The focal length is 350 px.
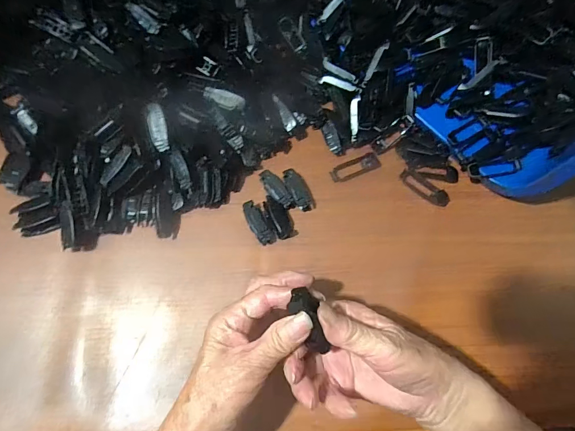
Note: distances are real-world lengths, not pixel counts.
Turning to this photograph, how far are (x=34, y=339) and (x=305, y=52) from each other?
44.0 cm

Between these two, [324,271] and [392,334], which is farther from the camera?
[324,271]

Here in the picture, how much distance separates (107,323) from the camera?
34.7 cm

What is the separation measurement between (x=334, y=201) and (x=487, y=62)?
0.239 metres

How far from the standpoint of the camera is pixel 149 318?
0.352m

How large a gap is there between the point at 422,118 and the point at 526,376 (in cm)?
29.6

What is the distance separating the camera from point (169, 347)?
34.2 cm

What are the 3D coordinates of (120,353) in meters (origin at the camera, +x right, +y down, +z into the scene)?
(-0.164, 0.135, 0.338)

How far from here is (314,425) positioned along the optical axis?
13.01 inches

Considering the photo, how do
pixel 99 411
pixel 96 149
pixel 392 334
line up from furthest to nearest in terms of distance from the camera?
pixel 96 149 > pixel 99 411 > pixel 392 334

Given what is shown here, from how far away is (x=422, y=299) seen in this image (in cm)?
37.2

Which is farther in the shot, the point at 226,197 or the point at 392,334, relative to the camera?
the point at 226,197

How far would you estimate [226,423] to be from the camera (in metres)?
0.224

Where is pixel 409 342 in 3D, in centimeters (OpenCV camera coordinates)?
(8.6, 9.0, 25.2)

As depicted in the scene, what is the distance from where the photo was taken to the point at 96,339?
342mm

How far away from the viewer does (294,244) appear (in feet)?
1.257

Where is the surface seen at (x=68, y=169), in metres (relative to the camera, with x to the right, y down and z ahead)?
(-0.227, -0.047, 0.357)

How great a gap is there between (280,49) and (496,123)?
10.63 inches

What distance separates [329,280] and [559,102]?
32.8cm

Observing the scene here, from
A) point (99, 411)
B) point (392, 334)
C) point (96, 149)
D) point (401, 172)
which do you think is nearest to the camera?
point (392, 334)

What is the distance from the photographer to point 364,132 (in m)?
0.408

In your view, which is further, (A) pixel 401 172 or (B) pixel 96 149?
(A) pixel 401 172

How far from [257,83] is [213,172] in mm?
125
